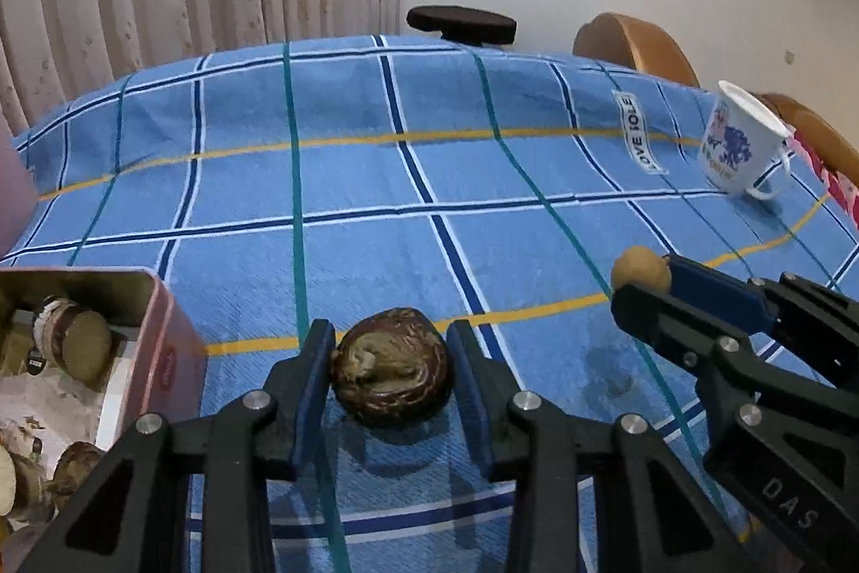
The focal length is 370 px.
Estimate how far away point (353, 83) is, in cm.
26.5
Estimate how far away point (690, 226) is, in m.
0.212
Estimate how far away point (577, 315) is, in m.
0.160
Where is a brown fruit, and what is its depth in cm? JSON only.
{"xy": [392, 365], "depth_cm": 9.8}
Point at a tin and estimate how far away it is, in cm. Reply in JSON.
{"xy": [160, 295], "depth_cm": 11.1}
